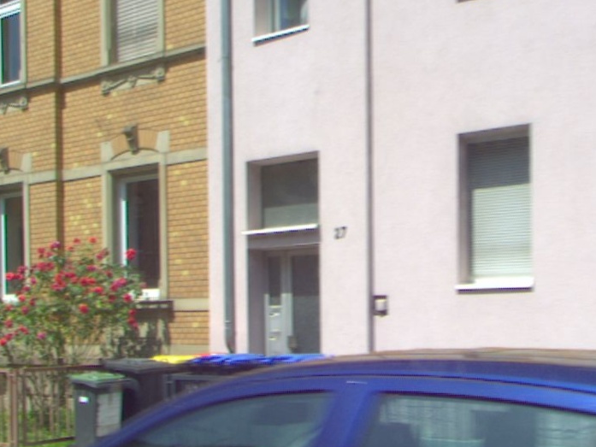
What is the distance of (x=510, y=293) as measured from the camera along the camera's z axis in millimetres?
8803

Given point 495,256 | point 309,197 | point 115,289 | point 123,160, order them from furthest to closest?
point 123,160 → point 309,197 → point 115,289 → point 495,256

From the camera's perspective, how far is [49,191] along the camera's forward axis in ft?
44.7

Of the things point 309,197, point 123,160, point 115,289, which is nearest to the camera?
point 115,289

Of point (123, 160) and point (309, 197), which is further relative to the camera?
point (123, 160)

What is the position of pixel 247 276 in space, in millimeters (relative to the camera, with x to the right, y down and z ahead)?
(-637, 667, 10991)

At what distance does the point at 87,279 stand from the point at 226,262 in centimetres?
175

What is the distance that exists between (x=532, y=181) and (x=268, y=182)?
374 cm

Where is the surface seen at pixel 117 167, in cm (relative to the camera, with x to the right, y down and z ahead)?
(-262, -75, 1284)

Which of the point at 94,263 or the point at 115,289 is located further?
the point at 94,263

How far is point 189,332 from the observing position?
11.7 m

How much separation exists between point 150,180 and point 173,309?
197 cm

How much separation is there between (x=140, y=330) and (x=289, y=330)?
2507mm

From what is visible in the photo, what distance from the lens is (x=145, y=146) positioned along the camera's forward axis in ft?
41.2

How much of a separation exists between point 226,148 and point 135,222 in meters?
2.59

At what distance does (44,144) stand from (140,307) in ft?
10.8

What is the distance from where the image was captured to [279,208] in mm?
11291

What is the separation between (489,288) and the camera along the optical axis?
895 cm

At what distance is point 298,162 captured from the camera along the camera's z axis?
35.9 ft

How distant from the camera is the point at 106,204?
42.4ft

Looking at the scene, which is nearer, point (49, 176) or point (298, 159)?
point (298, 159)

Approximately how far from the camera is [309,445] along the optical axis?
3.56m

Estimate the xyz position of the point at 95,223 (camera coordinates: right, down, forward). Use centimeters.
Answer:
(-302, 3, 1309)
